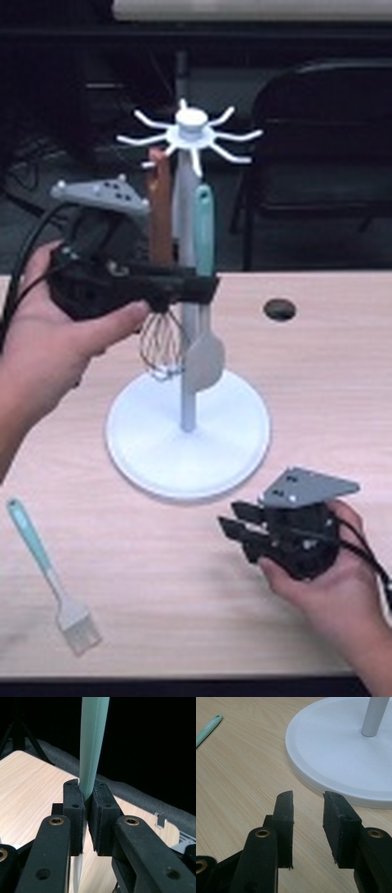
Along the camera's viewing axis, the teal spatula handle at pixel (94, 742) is 7.7 centimeters out.
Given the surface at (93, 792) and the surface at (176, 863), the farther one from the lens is the surface at (93, 792).
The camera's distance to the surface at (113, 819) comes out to 8.5 centimeters.
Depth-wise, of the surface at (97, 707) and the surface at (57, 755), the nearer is the surface at (97, 707).
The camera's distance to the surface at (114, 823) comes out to 8.6 centimeters.
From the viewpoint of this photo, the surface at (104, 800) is 8.9 centimeters away.
